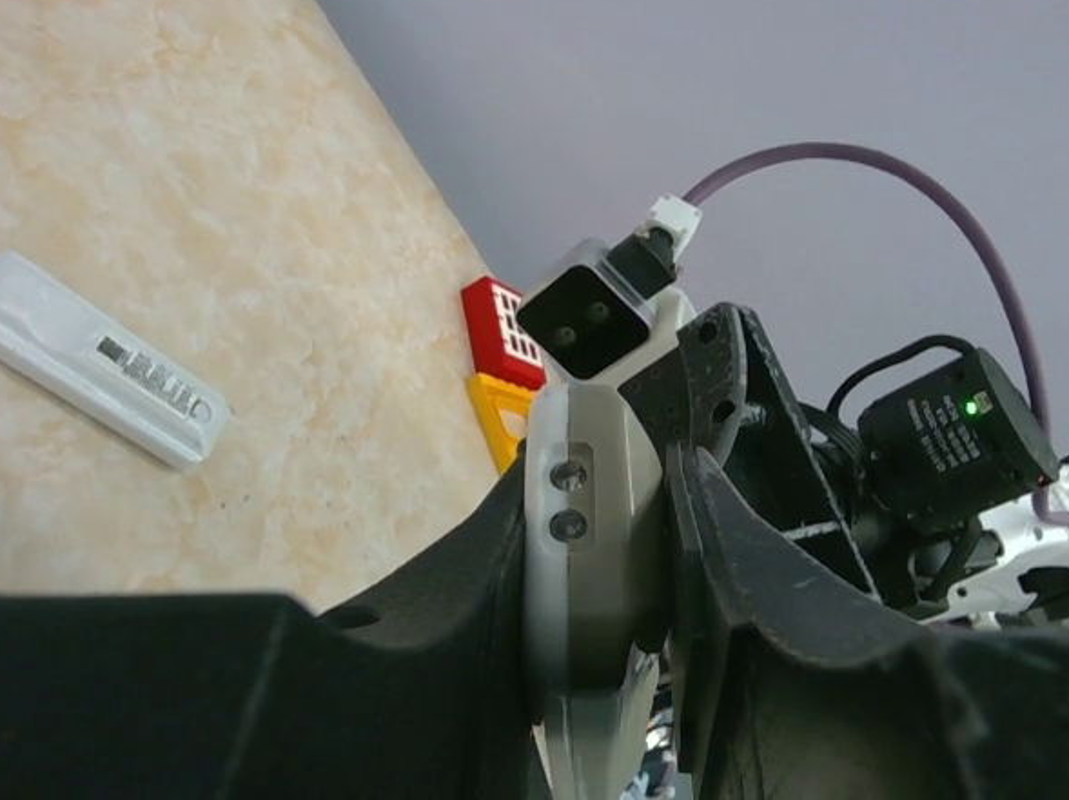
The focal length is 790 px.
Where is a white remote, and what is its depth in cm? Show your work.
Position in the image: (11, 309)
Edge pixels: (63, 398), (112, 319)
Size in pixels = √((112 - 63)² + (398 - 319)²) = 93 px
Real size ≈ 4.4 cm
Distance from the camera = focal length · real size / size in pixels = 790 · 4.4 / 93 = 37.4 cm
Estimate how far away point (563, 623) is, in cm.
10.3
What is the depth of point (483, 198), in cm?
83.1
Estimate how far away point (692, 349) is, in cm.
24.9
